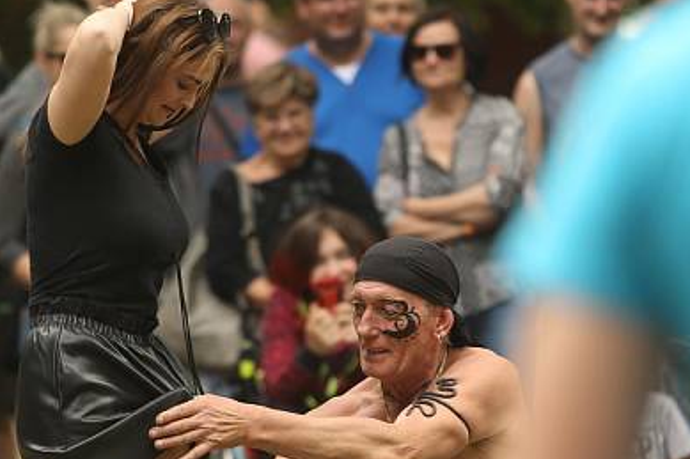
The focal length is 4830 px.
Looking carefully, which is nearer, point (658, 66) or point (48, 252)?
point (658, 66)

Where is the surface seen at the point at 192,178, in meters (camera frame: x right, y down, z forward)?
(-0.55, -0.18, 17.28)

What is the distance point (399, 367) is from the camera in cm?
1003

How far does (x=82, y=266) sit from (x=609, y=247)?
6010 millimetres

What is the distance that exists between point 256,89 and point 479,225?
35.6 inches

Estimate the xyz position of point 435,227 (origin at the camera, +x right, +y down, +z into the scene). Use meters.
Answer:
(0.31, -0.01, 16.59)

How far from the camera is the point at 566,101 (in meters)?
17.8

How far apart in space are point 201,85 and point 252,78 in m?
6.90

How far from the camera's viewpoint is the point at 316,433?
943 cm

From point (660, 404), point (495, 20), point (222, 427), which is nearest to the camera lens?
point (222, 427)

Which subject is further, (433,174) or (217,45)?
(433,174)

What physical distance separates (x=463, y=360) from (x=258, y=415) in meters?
0.96

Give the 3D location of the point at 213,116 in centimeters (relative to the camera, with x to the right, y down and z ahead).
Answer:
(-49, -42, 1788)

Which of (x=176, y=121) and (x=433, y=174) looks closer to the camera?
(x=176, y=121)

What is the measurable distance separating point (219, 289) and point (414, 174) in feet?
2.59

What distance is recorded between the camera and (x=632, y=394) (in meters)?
3.85

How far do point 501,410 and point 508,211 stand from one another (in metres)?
6.85

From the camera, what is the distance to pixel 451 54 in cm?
1711

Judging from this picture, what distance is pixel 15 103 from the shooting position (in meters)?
17.7

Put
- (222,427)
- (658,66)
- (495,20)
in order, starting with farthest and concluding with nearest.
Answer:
(495,20), (222,427), (658,66)

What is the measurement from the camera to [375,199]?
16.9m

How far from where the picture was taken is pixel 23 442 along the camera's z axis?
32.5 feet

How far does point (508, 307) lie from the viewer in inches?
646
